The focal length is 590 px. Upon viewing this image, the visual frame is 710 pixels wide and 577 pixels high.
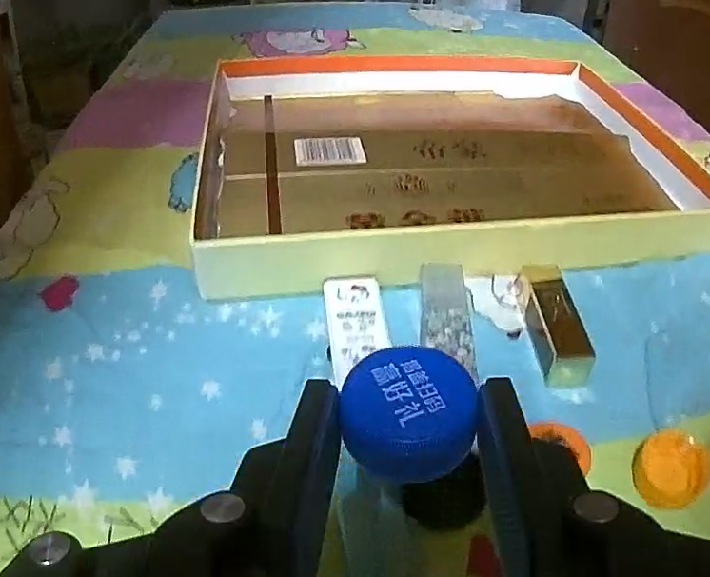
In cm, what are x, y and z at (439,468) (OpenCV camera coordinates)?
(1.7, 3.7, 11.5)

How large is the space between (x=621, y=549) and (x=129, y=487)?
0.558ft

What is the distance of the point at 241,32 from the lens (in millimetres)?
573

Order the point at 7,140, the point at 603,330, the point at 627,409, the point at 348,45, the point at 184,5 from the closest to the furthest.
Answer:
the point at 627,409
the point at 603,330
the point at 7,140
the point at 348,45
the point at 184,5

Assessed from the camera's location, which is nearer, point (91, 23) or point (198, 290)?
point (198, 290)

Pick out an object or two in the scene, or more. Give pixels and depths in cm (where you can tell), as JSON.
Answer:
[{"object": "blue bottle cap", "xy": [409, 413], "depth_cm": 11.4}, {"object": "cartoon sheep cloth", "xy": [114, 437], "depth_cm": 20.4}, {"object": "gold bar-shaped box", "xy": [562, 332], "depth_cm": 23.1}, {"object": "clear speckled case", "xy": [447, 318]}, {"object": "shallow open box", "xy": [466, 256], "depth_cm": 26.6}, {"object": "white packet", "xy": [357, 323], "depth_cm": 24.3}]

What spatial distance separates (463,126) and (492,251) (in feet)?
0.536

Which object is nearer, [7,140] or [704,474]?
[704,474]

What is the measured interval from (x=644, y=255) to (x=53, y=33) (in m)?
2.067

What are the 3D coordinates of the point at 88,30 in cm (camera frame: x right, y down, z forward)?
(-94.4, -86.3, 173.6)

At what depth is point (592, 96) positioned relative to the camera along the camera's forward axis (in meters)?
0.429

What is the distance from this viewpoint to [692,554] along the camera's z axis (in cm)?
6.7

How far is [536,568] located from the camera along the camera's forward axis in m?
0.071

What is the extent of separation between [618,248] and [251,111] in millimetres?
270

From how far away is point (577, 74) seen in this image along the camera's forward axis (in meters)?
0.446

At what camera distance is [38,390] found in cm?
21.6

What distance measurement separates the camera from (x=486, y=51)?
0.551 metres

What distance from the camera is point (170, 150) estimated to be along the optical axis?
36.7 cm
